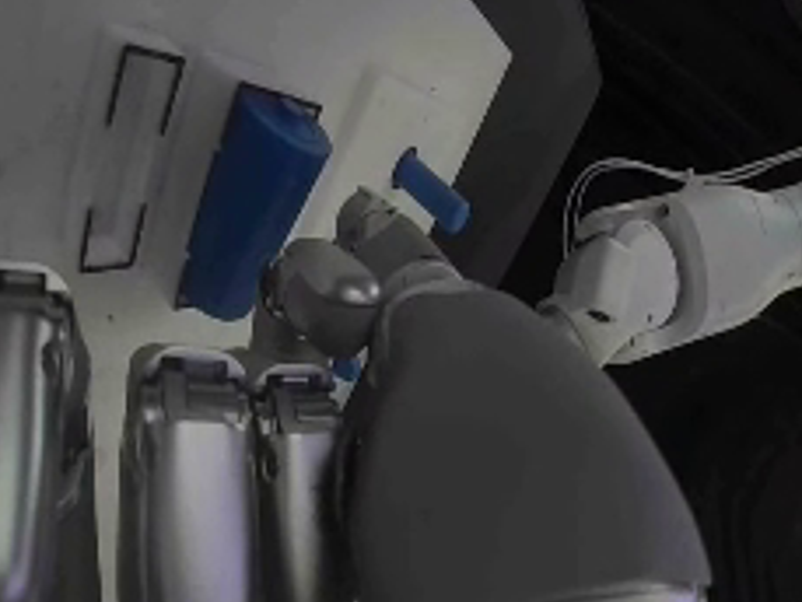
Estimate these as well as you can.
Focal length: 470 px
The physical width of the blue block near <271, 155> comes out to 28 mm.
